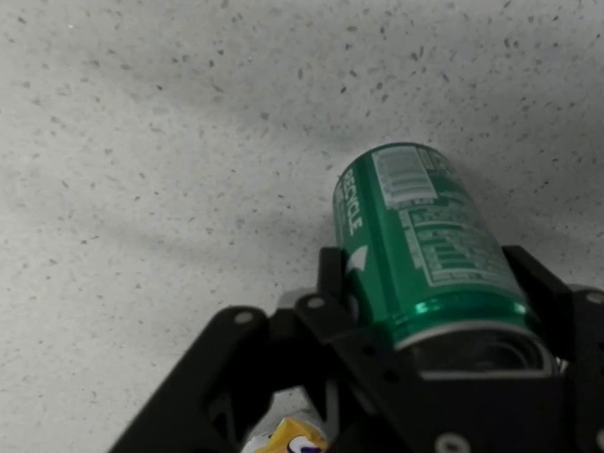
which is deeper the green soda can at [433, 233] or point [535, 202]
Point [535, 202].
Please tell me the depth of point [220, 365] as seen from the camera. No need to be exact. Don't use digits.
Ten centimetres.
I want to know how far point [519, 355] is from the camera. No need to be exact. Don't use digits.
Eleven centimetres.
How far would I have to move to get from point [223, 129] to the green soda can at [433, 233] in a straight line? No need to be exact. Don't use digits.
Nine centimetres.
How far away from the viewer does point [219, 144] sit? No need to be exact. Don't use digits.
Nineteen centimetres.
